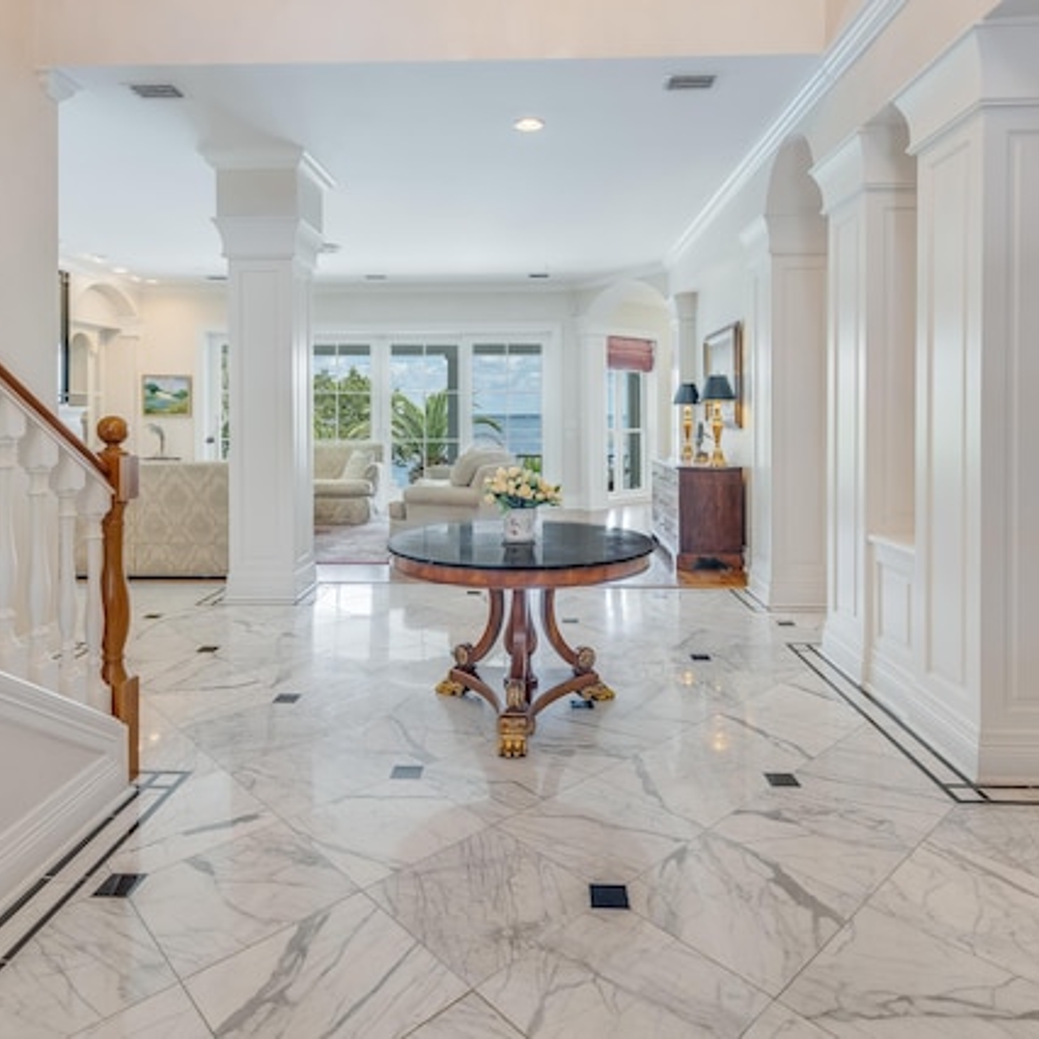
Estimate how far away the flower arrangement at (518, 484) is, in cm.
374.8
